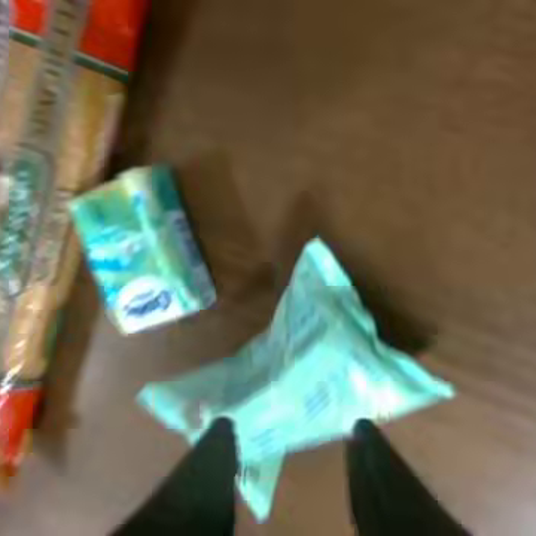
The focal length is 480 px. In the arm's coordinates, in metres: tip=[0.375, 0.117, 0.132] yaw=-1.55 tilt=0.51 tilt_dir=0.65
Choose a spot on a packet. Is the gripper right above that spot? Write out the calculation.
Packet: at (302, 365)
Spot straight below the gripper: (372, 348)
Gap right in the picture ≈ -0.026 m
Gap up in the picture ≈ -0.007 m
Picture right, in the arm's axes = (cos(yaw), sin(yaw)) = (cos(-1.55), sin(-1.55)) = (0.021, -1.000)
Picture up, in the arm's axes = (-sin(yaw), cos(yaw)) = (1.000, 0.021)
Move = gap right × picture right + gap up × picture up = -0.026 × (0.021, -1.000) + (-0.007) × (1.000, 0.021) = (-0.008, 0.026) m
Target = tip + move = (0.375, 0.117) + (-0.008, 0.026) = (0.367, 0.143) m
Distance to move = √((-0.008)² + 0.026²) = 0.027 m
Lined up (within 0.02 m)? 0.027 ≥ 0.02, so no
